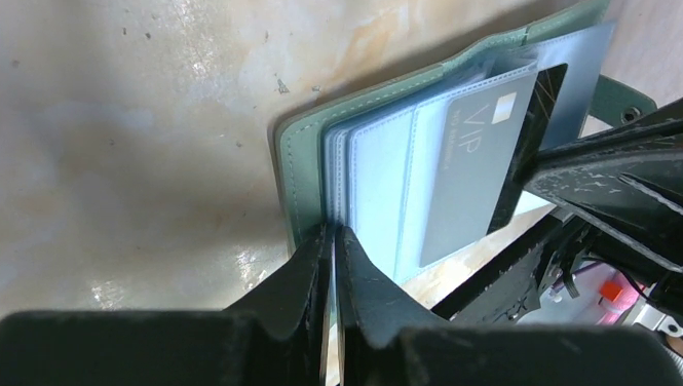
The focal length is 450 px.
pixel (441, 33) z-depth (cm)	14.3
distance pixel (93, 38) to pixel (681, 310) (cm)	44.1
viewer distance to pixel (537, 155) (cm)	18.9
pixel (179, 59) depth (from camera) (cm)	9.0
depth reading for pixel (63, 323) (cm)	3.3
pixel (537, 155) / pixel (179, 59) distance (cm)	15.3
